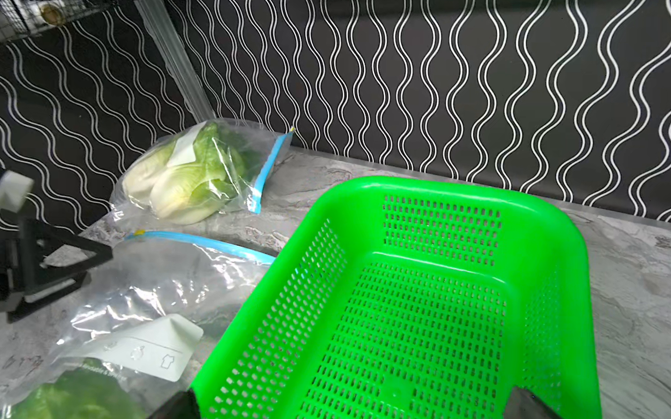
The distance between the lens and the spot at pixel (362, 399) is 298 mm.
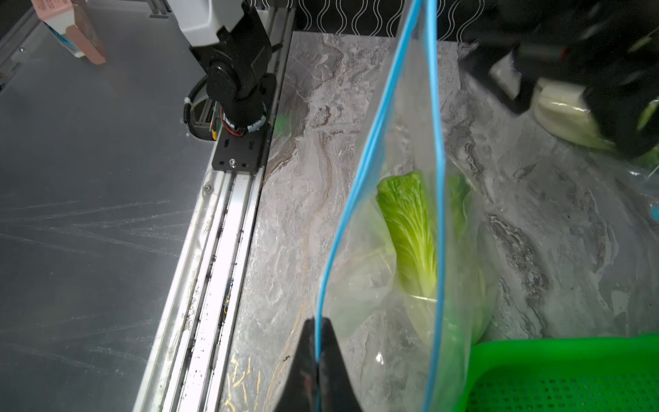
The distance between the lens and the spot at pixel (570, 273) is 310 mm.
